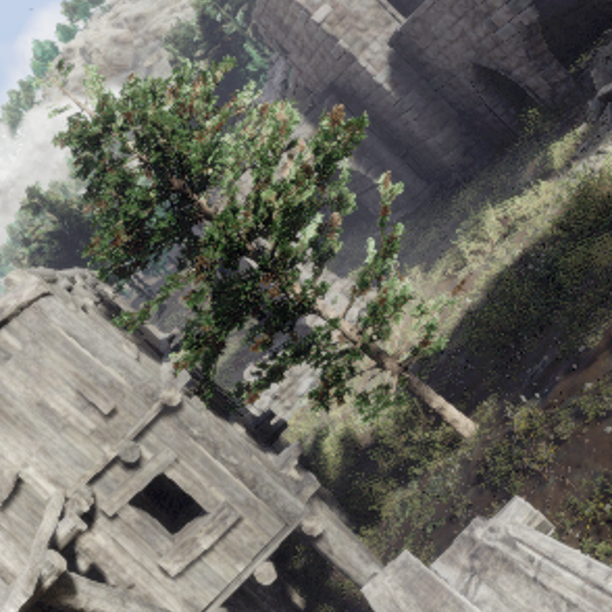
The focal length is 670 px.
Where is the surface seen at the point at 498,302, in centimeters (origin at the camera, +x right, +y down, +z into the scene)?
(406, -10, 1593)

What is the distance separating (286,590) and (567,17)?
18528mm

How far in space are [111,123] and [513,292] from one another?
910 cm

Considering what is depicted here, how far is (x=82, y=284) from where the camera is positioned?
13811 mm

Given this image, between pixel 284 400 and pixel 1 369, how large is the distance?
14.9 meters

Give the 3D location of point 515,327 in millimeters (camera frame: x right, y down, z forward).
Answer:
(4099, 421, 14846)

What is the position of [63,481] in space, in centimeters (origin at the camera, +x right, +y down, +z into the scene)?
(-367, 264, 955)

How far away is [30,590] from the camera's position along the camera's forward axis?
264 inches

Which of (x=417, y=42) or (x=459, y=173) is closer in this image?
(x=417, y=42)

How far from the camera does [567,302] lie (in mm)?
13399

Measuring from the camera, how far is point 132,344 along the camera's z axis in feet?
37.4

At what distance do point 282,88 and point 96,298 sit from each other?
2335 centimetres

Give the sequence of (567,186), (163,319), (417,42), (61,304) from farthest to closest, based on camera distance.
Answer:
(163,319)
(417,42)
(567,186)
(61,304)

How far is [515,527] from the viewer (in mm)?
4495

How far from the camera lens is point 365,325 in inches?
501

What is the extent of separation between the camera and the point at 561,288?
48.1ft

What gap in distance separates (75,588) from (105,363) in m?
3.18

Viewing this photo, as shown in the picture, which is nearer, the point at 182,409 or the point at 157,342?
the point at 182,409

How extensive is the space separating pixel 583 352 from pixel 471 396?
3.05 meters

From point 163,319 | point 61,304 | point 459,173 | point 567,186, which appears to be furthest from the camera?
point 163,319

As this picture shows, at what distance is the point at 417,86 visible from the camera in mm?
23600

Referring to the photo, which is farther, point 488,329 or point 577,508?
point 488,329

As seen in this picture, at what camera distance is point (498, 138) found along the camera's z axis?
2356 centimetres
